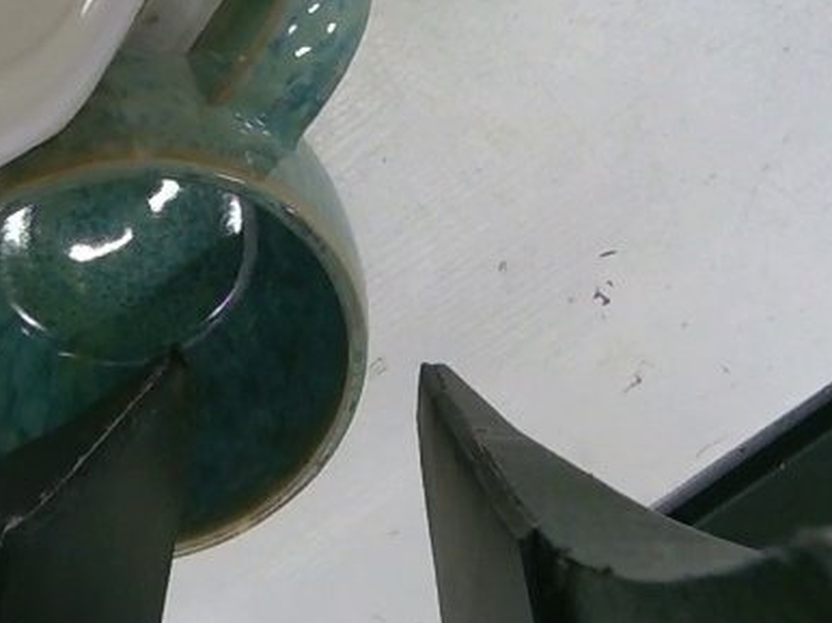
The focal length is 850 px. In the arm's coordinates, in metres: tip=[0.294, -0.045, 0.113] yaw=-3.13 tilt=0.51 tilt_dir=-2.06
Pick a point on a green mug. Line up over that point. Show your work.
Green mug: pixel (177, 223)
Where the gripper would land: (226, 197)
Error right in the image ≈ -0.013 m
Error up in the image ≈ -0.006 m
Image right, in the arm's axes = (cos(yaw), sin(yaw)) = (cos(-3.13), sin(-3.13)) = (-1.000, -0.012)
Image up, in the arm's axes = (-sin(yaw), cos(yaw)) = (0.012, -1.000)
Move = error right · image right + error up · image up = -0.013 · (-1.000, -0.012) + (-0.006) · (0.012, -1.000) = (0.013, 0.006) m
Target = tip + move = (0.294, -0.045) + (0.013, 0.006) = (0.307, -0.039) m
Distance to move = √(0.013² + 0.006²) = 0.014 m
Lined up before the move (within 0.02 m)? 0.014 < 0.02, so yes
